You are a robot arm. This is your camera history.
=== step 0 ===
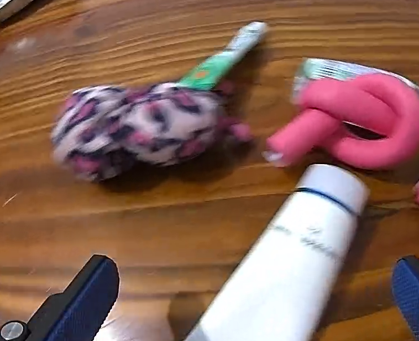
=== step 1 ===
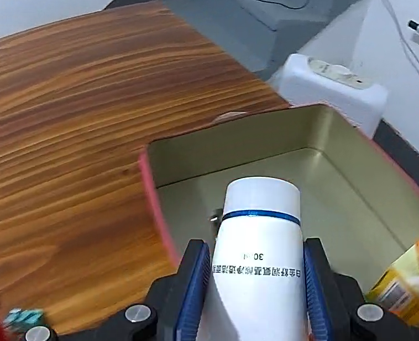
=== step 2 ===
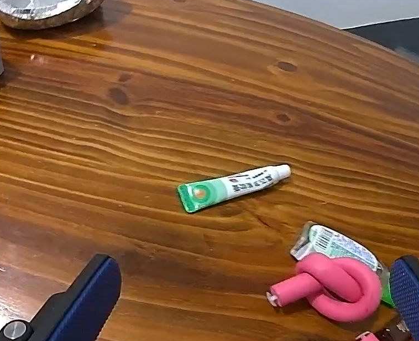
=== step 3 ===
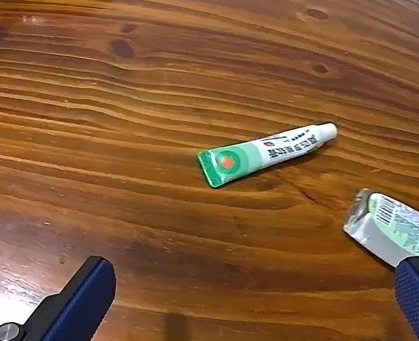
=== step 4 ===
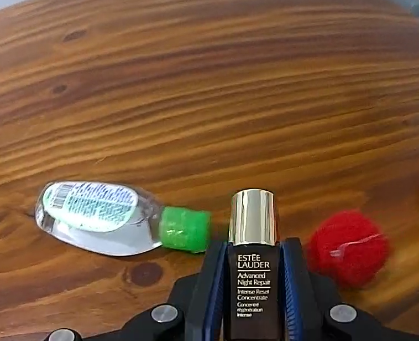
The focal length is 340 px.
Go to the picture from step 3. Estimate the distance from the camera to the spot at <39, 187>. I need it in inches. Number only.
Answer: 7.2
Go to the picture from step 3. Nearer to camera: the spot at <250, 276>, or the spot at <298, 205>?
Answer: spot at <250, 276>
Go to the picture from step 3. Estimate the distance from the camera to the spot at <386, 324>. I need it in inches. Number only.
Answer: 6.3
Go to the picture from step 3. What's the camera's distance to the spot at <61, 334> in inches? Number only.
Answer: 3.1
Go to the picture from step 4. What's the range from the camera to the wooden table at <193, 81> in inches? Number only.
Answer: 11.4
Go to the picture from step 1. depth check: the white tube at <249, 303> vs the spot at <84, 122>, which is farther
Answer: spot at <84, 122>
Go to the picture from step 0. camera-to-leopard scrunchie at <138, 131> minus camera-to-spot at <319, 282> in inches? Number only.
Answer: 1.3
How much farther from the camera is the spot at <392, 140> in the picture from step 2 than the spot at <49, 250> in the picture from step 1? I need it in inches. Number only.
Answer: 5.1
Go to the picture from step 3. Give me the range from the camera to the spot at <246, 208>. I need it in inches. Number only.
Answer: 7.6
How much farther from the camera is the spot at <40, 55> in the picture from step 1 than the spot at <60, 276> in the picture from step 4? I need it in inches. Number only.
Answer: 11.7
